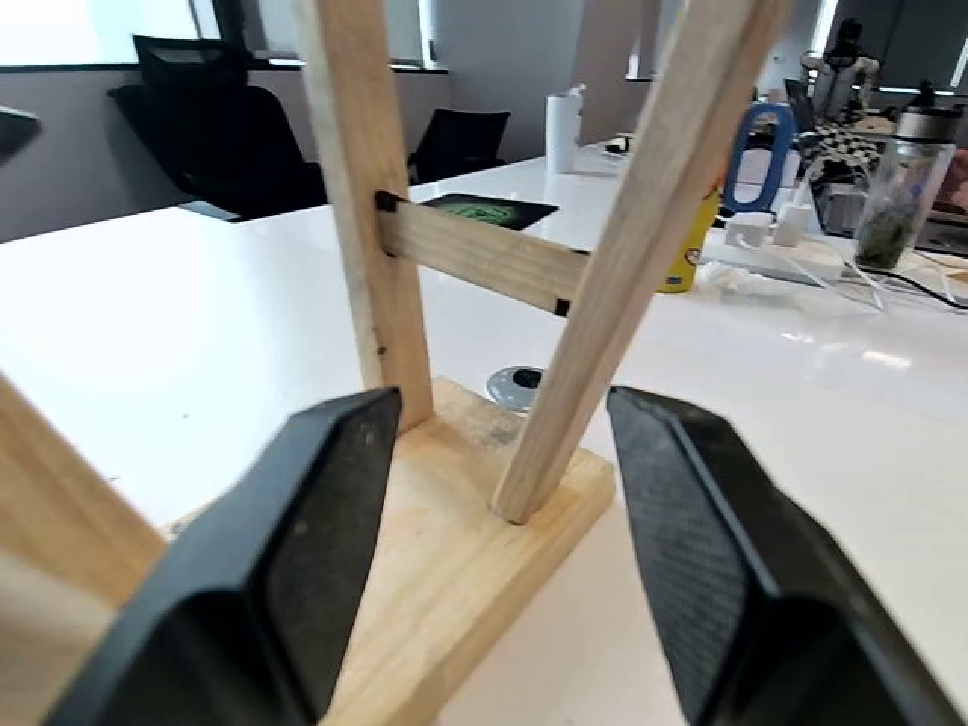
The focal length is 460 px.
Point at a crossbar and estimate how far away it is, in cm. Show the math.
Position in the image: (477, 250)
Edge pixels: (463, 281), (484, 221)
Apparent span = √((484 - 463)² + (281 - 221)²) = 64 px
Actual span ≈ 2.4 cm
Distance = focal length · actual span / apparent span = 460 · 2.4 / 64 = 17.2 cm
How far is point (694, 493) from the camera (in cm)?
6.3
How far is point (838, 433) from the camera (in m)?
0.30
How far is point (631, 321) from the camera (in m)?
0.13
